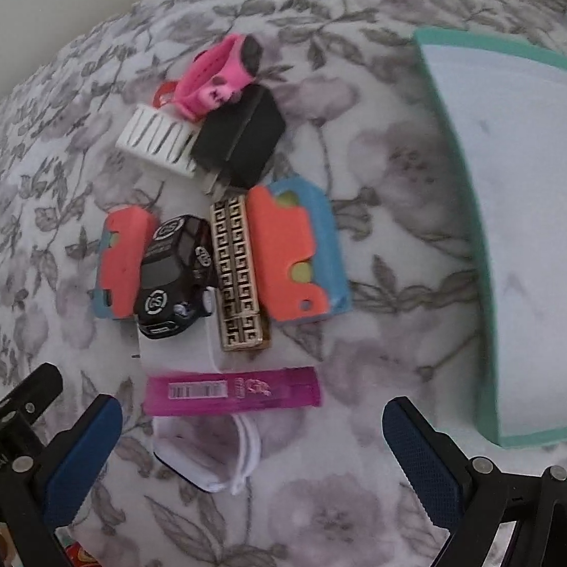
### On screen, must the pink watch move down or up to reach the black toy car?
down

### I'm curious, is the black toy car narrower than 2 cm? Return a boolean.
false

